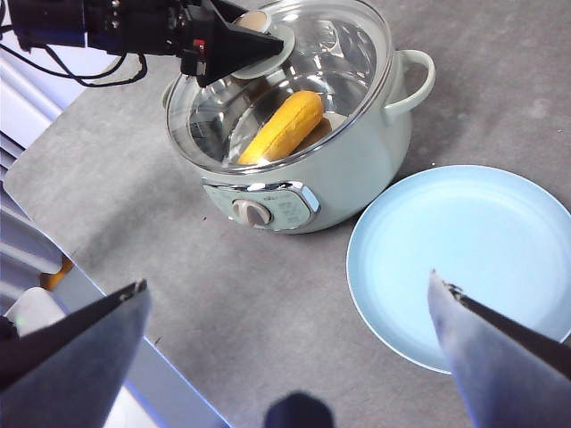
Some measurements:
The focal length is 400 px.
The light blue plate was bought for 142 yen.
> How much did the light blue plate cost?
The light blue plate cost 142 yen.
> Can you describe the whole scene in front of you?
I'm looking down at a grey tabletop with a pale pot that has a control knob on its front and a yellow, corn-like item inside. A light blue round plate sits to the right of the pot, and a black device with cables reaches over the pot from the upper left. The ends of my gripper show, blurred, at the lower left and lower right.
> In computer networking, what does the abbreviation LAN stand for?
Local area network
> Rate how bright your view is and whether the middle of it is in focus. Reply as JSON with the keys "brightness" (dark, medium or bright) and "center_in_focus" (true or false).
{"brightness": "bright", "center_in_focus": true}
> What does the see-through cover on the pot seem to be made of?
It looks like clear glass or clear plastic.
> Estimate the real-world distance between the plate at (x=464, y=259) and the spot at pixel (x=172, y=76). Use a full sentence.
The spot at pixel (x=172, y=76) lies at a distance from the plate at (x=464, y=259) of about 23.2 in.
